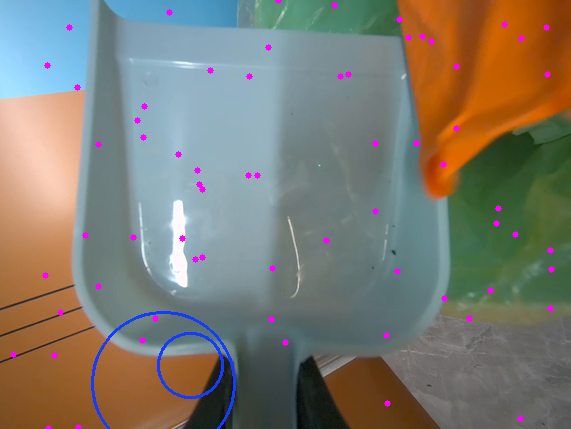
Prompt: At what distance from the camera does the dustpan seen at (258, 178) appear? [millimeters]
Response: 98 millimeters

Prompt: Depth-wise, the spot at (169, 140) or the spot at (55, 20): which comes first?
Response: the spot at (169, 140)

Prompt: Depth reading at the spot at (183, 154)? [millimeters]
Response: 94 millimeters

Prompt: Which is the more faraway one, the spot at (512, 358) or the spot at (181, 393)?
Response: the spot at (181, 393)

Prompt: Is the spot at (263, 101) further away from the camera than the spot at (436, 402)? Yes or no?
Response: no

